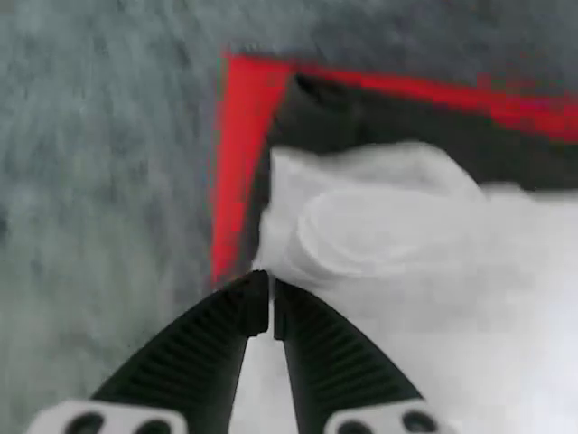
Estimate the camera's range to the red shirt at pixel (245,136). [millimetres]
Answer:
Around 159 mm
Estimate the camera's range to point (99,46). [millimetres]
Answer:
Around 154 mm
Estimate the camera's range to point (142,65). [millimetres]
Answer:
Around 156 mm
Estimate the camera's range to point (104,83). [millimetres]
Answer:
Around 157 mm
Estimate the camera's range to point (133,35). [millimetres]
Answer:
Around 154 mm
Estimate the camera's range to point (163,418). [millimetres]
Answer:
Around 74 mm
